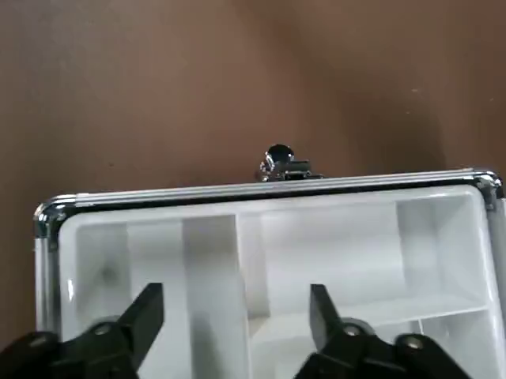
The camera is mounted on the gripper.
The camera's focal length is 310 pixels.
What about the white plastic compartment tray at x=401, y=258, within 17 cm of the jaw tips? yes
